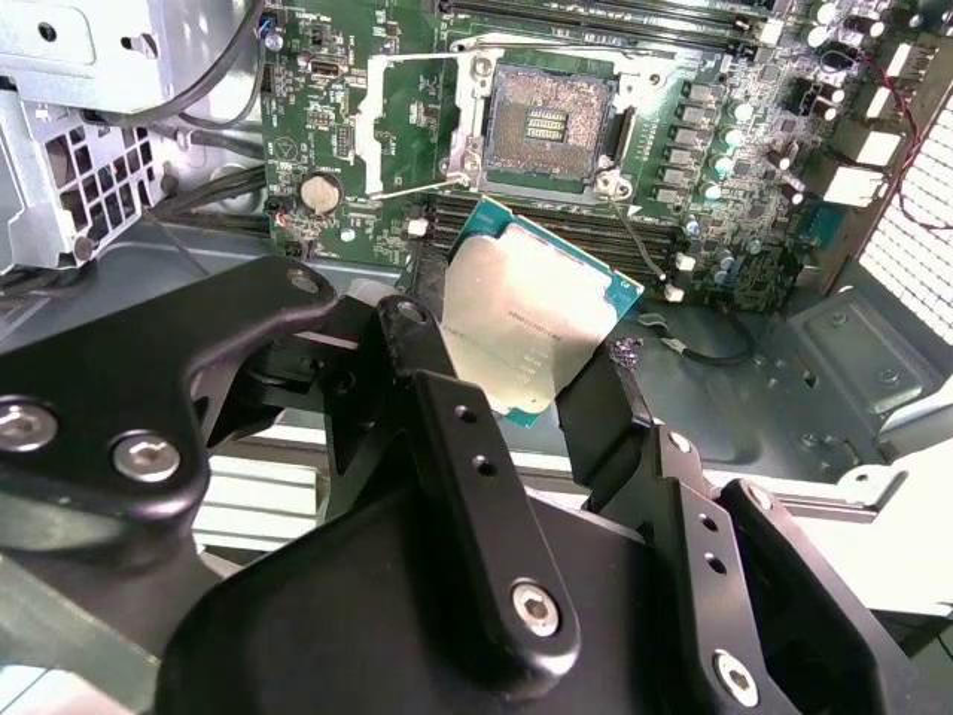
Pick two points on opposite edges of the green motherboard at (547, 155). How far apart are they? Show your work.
Physical size ≈ 30.5 cm
Edges: (267, 155), (891, 155)
Apparent size = 891 - 267 = 624 px
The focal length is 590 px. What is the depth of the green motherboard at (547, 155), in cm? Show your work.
Distance from the camera = focal length × physical size / apparent size = 590 × 30.5 / 624 = 28.8 cm
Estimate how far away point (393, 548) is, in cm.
7.0
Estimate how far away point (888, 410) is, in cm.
23.3
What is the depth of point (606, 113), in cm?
28.9
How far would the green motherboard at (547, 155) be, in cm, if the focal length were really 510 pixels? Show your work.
Distance from the camera = focal length × physical size / apparent size = 510 × 30.5 / 624 = 24.9 cm
